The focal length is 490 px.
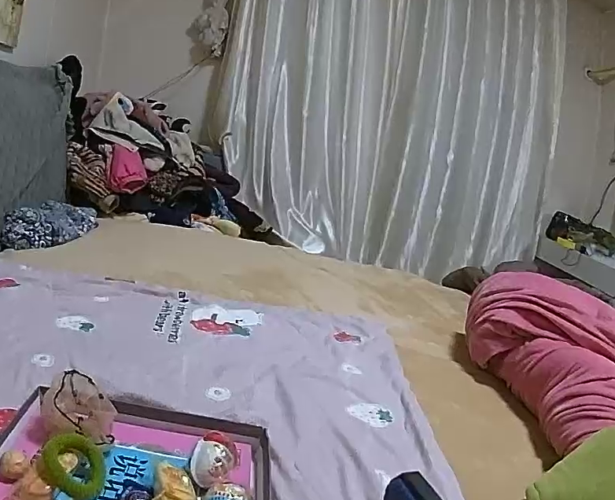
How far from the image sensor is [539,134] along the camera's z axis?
2924 millimetres

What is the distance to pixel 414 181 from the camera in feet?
9.346

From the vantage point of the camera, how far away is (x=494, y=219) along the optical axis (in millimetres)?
3008

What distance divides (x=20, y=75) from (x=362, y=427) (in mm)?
1593

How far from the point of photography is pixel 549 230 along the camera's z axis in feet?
9.987

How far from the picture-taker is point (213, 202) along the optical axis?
2126 millimetres

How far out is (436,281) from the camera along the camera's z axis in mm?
3003

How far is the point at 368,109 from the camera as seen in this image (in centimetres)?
271.5

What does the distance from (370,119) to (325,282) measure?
1.579 metres

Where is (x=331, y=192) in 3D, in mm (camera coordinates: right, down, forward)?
(142, -327, 2738)

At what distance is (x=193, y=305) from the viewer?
38.84 inches

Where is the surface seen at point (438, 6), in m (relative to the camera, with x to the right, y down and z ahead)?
(0.885, -1.516, 2.669)

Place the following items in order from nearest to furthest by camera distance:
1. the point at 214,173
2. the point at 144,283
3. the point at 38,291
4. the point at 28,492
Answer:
the point at 28,492, the point at 38,291, the point at 144,283, the point at 214,173

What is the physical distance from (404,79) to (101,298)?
2.363 meters

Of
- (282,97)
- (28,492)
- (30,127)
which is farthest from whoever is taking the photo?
(282,97)

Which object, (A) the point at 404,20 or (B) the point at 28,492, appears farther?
(A) the point at 404,20

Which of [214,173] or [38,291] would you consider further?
[214,173]

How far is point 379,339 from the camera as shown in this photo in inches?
40.79

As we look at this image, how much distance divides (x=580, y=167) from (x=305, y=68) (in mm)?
2010

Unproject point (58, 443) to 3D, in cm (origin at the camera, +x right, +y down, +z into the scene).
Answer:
(-24.9, 19.3, 41.4)

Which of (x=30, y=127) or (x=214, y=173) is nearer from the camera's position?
(x=30, y=127)

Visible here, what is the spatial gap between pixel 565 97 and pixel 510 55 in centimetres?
50.3

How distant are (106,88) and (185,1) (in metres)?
0.721
